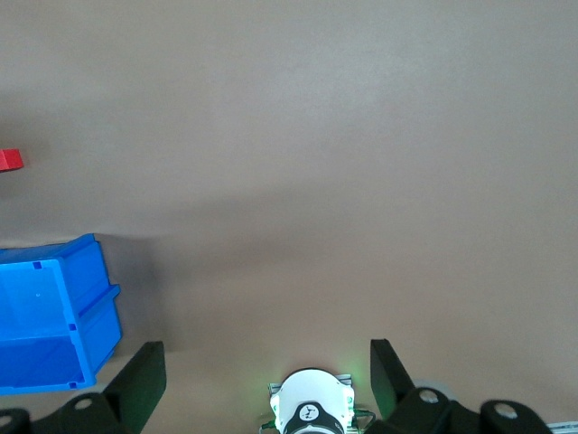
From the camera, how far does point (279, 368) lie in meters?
0.780

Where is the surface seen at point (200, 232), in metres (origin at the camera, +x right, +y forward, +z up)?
(-0.182, 0.703, -0.029)

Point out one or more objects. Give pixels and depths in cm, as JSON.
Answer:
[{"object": "red cube", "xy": [10, 160], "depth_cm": 64.5}]

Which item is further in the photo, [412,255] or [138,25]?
[412,255]

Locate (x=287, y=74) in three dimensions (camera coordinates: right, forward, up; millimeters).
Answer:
(-6, 620, 256)

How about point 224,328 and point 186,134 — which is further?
point 224,328

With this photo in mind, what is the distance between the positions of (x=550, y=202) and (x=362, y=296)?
1.323 ft

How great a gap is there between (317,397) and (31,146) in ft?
2.460

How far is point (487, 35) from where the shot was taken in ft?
1.949

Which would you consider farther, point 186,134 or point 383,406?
point 186,134

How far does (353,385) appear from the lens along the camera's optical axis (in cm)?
78.5

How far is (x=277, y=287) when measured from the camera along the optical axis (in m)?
0.728

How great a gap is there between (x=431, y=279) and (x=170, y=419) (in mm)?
685

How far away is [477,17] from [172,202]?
63.8 cm

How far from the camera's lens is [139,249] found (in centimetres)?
71.7

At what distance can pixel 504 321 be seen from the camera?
2.400 feet

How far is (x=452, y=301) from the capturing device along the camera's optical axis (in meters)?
0.724

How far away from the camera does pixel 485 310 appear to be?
0.726 m
